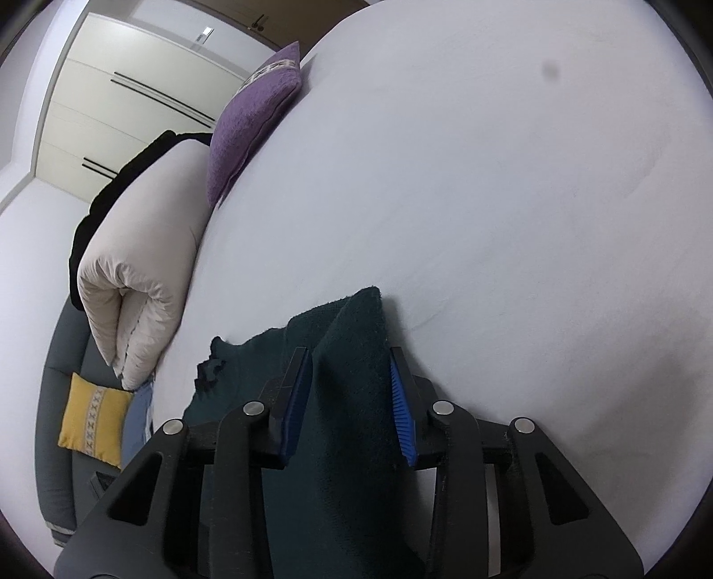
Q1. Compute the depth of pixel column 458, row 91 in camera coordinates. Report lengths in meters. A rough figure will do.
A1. 0.19m

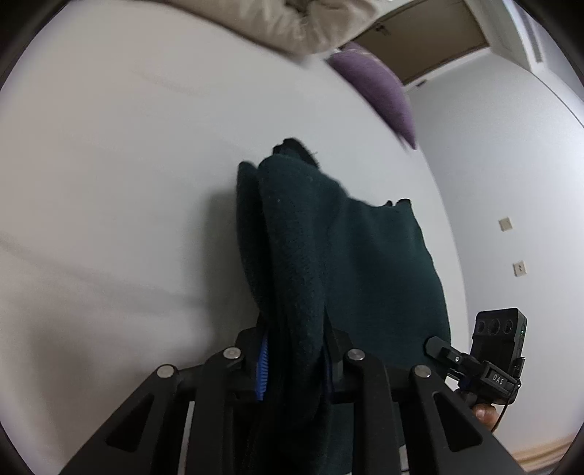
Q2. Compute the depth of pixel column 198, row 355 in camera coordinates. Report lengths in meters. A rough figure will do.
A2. 0.13m

